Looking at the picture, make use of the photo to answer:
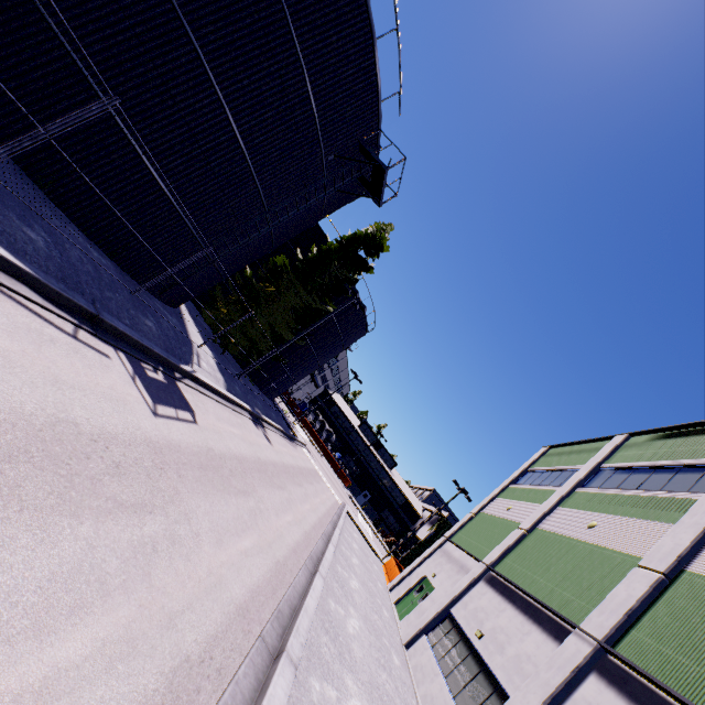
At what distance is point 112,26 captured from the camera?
9.47 metres

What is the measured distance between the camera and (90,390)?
5910 millimetres

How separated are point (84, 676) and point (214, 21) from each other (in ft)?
48.0

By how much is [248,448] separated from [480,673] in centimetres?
1062

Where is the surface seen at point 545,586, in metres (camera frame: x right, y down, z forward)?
(6.83, 8.27, 12.45)

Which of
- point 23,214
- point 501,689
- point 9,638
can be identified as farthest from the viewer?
point 501,689

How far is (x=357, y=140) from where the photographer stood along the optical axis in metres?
15.4

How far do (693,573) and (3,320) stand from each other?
50.2 feet

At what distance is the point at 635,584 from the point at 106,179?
1928cm

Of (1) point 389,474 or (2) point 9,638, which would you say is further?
(1) point 389,474

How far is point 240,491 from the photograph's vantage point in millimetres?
9516

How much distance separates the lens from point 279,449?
20500 millimetres

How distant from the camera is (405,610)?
63.2 feet

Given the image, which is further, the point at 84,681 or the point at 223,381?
the point at 223,381

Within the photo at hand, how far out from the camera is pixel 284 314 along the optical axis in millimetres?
25453

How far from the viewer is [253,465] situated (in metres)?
12.7

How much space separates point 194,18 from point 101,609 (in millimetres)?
14037

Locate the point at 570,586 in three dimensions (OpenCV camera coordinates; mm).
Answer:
(7151, 7694, 11586)

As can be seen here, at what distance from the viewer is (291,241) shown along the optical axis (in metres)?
29.6

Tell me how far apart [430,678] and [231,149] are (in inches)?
786

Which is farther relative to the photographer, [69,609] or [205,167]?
[205,167]

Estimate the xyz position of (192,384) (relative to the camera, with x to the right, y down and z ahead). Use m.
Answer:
(-5.37, 1.09, 11.82)

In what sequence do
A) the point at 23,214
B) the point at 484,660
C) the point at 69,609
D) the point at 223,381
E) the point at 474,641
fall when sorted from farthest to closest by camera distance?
the point at 223,381 → the point at 474,641 → the point at 484,660 → the point at 23,214 → the point at 69,609
